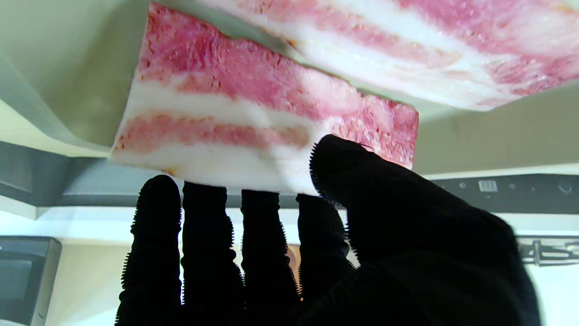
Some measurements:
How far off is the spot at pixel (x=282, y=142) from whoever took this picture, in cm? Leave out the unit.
9.5
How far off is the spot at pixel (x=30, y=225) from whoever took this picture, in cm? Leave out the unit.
42.0
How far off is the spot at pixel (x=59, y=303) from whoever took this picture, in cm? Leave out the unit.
38.8
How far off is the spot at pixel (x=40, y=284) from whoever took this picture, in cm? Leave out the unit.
38.7
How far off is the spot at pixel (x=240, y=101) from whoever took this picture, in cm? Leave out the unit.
8.6
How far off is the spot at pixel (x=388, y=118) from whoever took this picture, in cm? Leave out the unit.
13.4
